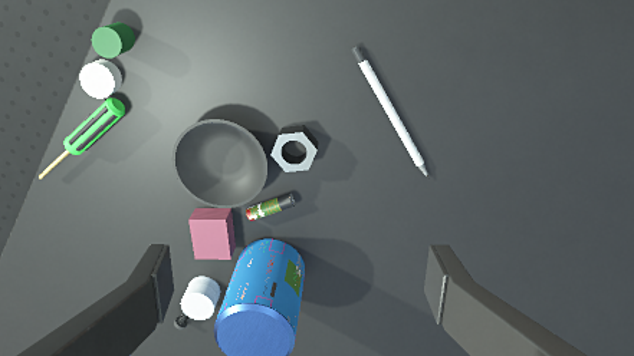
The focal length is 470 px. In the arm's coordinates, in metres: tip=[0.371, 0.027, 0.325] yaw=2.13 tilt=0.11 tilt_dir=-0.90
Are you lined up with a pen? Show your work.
Pen: at (388, 108)
Spot straight below the gripper: (330, 79)
Error right in the image ~ 0.055 m
Error up in the image ~ -0.024 m
Image right, in the arm's axes = (cos(yaw), sin(yaw)) = (cos(2.13), sin(2.13)) = (-0.531, 0.848)
Image up, in the arm's axes = (-sin(yaw), cos(yaw)) = (-0.848, -0.531)
Move = error right * image right + error up * image up = 0.055 * (-0.531, 0.848) + (-0.024) * (-0.848, -0.531) = (-0.009, 0.059) m
Goal = tip + move = (0.371, 0.027) + (-0.009, 0.059) = (0.362, 0.086) m
Distance to move = sqrt((-0.009)**2 + 0.059**2) = 0.060 m
Lined up (within 0.02 m)? 0.060 >= 0.02, so no
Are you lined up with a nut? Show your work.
Nut: at (289, 158)
Spot straight below the gripper: (330, 79)
Error right in the image ~ -0.035 m
Error up in the image ~ -0.077 m
Image right, in the arm's axes = (cos(yaw), sin(yaw)) = (cos(2.13), sin(2.13)) = (-0.531, 0.848)
Image up, in the arm's axes = (-sin(yaw), cos(yaw)) = (-0.848, -0.531)
Move = error right * image right + error up * image up = -0.035 * (-0.531, 0.848) + (-0.077) * (-0.848, -0.531) = (0.084, 0.011) m
Goal = tip + move = (0.371, 0.027) + (0.084, 0.011) = (0.455, 0.038) m
Distance to move = sqrt(0.084**2 + 0.011**2) = 0.085 m
Lined up (within 0.02 m)? 0.085 >= 0.02, so no
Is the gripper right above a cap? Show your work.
Cap: at (112, 39)
Spot straight below the gripper: (330, 79)
Error right in the image ~ -0.189 m
Error up in the image ~ 0.038 m
Image right, in the arm's axes = (cos(yaw), sin(yaw)) = (cos(2.13), sin(2.13)) = (-0.531, 0.848)
Image up, in the arm's axes = (-sin(yaw), cos(yaw)) = (-0.848, -0.531)
Move = error right * image right + error up * image up = -0.189 * (-0.531, 0.848) + 0.038 * (-0.848, -0.531) = (0.068, -0.180) m
Goal = tip + move = (0.371, 0.027) + (0.068, -0.180) = (0.439, -0.153) m
Distance to move = sqrt(0.068**2 + (-0.180)**2) = 0.192 m
Lined up (within 0.02 m)? 0.192 >= 0.02, so no
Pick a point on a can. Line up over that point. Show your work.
Can: at (262, 305)
Spot straight below the gripper: (330, 79)
Error right in the image ~ -0.048 m
Error up in the image ~ -0.174 m
Image right, in the arm's axes = (cos(yaw), sin(yaw)) = (cos(2.13), sin(2.13)) = (-0.531, 0.848)
Image up, in the arm's axes = (-sin(yaw), cos(yaw)) = (-0.848, -0.531)
Move = error right * image right + error up * image up = -0.048 * (-0.531, 0.848) + (-0.174) * (-0.848, -0.531) = (0.173, 0.052) m
Goal = tip + move = (0.371, 0.027) + (0.173, 0.052) = (0.544, 0.079) m
Distance to move = sqrt(0.173**2 + 0.052**2) = 0.181 m
Lined up to begin with (within 0.02 m)? 0.181 >= 0.02, so no
